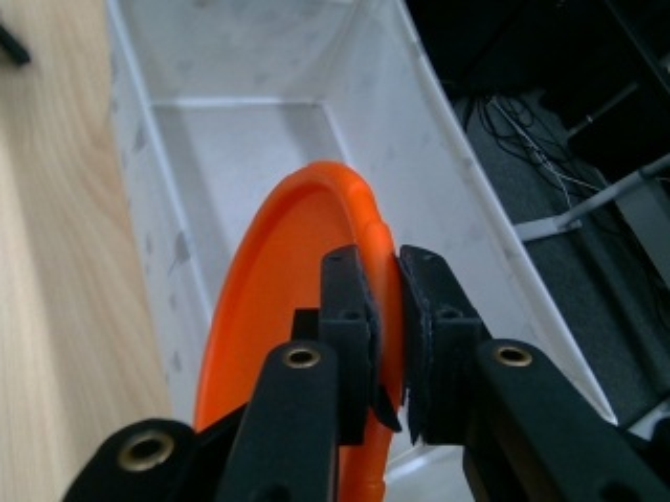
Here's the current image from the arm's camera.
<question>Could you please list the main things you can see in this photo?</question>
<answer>There is a black gripper, an orange round-edged dish, a white rectangular container, a light wooden surface, and some cables on a dark floor.</answer>
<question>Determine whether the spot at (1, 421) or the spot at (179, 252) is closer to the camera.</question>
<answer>the spot at (179, 252)</answer>
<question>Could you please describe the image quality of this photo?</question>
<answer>Slightly soft and grainy, with a dark background at the right.</answer>
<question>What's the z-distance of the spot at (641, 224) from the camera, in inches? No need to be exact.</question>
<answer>58 inches</answer>
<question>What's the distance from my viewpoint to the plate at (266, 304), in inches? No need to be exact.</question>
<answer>9 inches</answer>
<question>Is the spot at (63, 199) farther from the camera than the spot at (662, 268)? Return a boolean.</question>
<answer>false</answer>
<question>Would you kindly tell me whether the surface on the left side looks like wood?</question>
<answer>Yes, the surface on the left has a light wood-grain look.</answer>
